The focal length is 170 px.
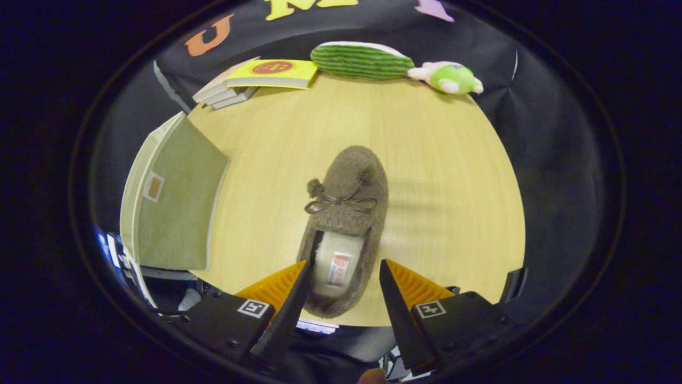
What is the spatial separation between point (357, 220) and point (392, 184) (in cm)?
12.7

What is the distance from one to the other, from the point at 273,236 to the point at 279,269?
6.0 cm

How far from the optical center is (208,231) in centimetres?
25.2

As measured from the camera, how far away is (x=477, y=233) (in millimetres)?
219

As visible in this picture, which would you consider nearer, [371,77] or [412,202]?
[412,202]

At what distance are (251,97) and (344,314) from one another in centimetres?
68.3

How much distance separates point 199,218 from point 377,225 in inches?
11.92

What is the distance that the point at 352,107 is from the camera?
33.9 centimetres

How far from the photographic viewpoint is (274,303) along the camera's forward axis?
0.254ft

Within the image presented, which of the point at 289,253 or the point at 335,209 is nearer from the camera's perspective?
the point at 335,209

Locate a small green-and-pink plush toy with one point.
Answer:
[453,78]

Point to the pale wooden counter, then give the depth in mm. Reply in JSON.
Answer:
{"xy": [442, 160], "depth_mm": 272}

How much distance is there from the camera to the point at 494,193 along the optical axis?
24.0 centimetres

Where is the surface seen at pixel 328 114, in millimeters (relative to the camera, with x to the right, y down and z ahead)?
(-41, -209, 336)

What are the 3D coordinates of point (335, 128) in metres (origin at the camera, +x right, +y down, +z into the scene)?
(-0.023, -0.158, 0.317)

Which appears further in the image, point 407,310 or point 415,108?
point 415,108

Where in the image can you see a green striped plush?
(359,61)

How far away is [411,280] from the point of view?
104 mm

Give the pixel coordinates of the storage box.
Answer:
[170,197]

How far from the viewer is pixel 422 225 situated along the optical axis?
23.4 cm

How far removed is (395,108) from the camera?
0.33 m

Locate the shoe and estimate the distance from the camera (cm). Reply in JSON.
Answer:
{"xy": [343, 224], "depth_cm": 16.0}
